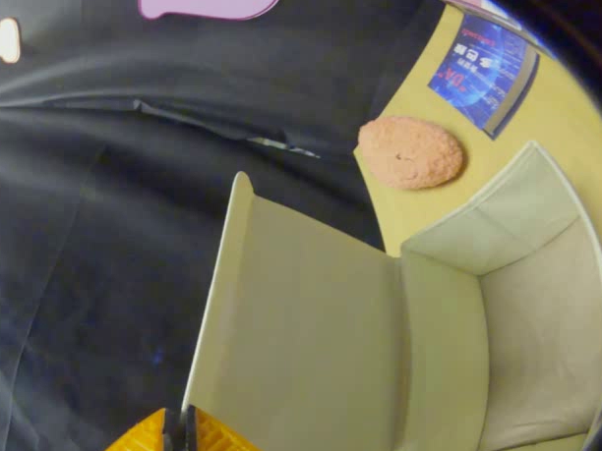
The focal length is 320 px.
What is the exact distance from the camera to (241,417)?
0.470 ft

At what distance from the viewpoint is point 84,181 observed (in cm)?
59.0

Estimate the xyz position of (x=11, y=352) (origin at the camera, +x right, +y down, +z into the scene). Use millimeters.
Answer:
(-500, 246, 354)

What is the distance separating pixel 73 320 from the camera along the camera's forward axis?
0.45 metres

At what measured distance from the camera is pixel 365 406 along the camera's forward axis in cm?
20.3

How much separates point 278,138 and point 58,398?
2.897 feet

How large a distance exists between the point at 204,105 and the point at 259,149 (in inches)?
7.76

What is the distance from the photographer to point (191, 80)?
70.7 cm

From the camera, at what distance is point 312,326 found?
20.4 cm

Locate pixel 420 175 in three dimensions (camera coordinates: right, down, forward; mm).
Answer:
(190, -94, 474)

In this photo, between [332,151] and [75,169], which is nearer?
[75,169]

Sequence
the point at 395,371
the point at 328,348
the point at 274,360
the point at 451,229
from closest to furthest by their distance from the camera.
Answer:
the point at 274,360
the point at 328,348
the point at 395,371
the point at 451,229

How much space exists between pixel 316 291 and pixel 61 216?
1.919 ft

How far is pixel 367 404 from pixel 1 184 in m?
0.82

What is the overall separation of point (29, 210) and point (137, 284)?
0.31 m

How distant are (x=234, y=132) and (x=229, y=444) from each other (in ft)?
2.81

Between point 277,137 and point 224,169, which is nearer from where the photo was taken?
point 224,169

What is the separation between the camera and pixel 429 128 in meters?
0.46

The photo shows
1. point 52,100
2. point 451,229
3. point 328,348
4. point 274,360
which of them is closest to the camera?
point 274,360

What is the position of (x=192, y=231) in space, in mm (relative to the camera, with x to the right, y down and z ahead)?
(-224, 11, 645)

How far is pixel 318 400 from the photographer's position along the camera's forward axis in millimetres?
179

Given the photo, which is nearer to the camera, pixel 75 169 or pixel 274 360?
pixel 274 360

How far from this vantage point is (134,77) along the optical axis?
2.190 feet
